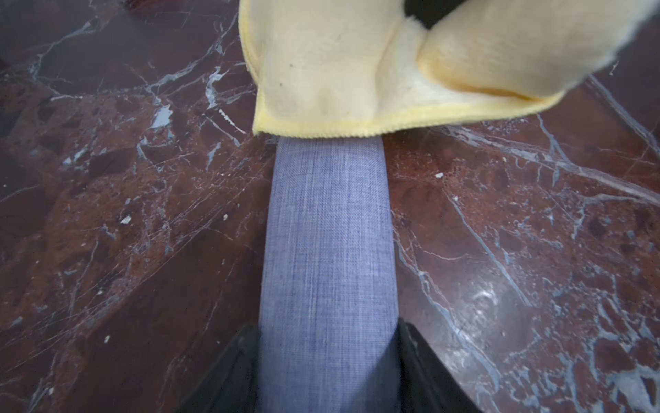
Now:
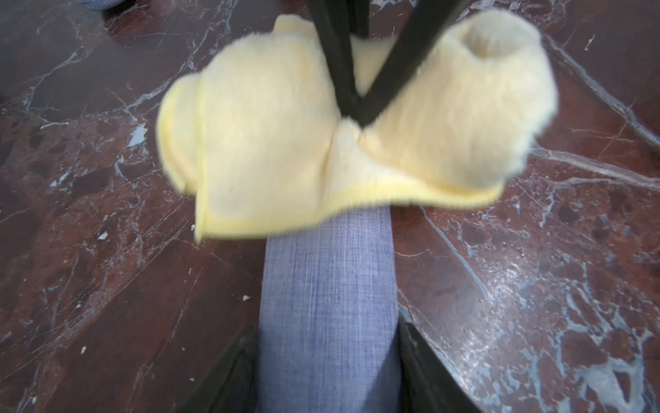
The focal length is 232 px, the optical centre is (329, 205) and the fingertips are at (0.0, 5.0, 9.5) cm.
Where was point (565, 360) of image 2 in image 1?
[598, 366]
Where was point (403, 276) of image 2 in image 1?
[444, 278]
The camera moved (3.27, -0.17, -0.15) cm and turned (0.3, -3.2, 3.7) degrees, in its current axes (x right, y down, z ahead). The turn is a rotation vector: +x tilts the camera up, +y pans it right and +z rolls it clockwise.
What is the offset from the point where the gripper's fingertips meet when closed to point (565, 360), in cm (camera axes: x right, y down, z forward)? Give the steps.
Same point in image 1: (598, 366)
Lens distortion: small
Without the rotation = (598, 366) rotated by (-0.3, 3.2, -3.7) degrees = (643, 360)
Shift in x = 643 − 565 = 78 px
Pixels from centre = 643 − 329 = 314 px
Depth = (focal length × move right − pixels from centre × move ahead) ÷ shift = (232 × 3.27 − 314 × (-0.15)) ÷ 78 = (758.64 − (-47.1)) ÷ 78 = 805.74 ÷ 78 = 10.3 cm
Right of the camera ≈ 10.6 cm
Down from the camera ≈ 6.5 cm
Offset = (right, down, depth) − fingertips = (10.6, 6.5, 10.3) − (0.0, 5.0, 9.5) = (10.6, 1.5, 0.8) cm
Between the fingers? no
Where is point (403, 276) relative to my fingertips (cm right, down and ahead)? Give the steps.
Same point in image 1: (444, 278)
Lens distortion: small
Without the rotation = (444, 278) rotated by (-0.3, 3.2, -3.7) degrees = (466, 273)
Shift in x = 466 − 403 = 63 px
Pixels from centre = 466 − 329 = 137 px
Depth = (focal length × move right − pixels from centre × move ahead) ÷ shift = (232 × 3.27 − 137 × (-0.15)) ÷ 63 = (758.64 − (-20.55)) ÷ 63 = 779.19 ÷ 63 = 12.4 cm
Right of the camera ≈ 4.0 cm
Down from the camera ≈ 3.5 cm
Offset = (right, down, depth) − fingertips = (4.0, 3.5, 12.4) − (0.0, 5.0, 9.5) = (4.0, -1.5, 2.9) cm
Between the fingers? no
